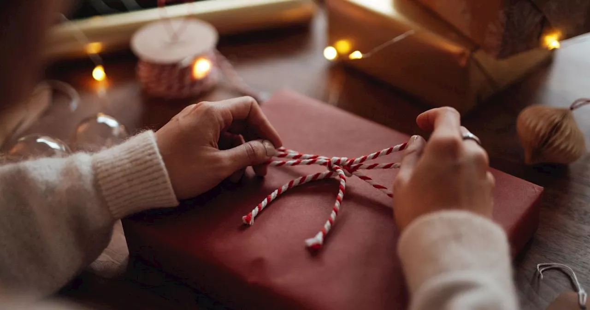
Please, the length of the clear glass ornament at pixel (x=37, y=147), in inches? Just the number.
2.2

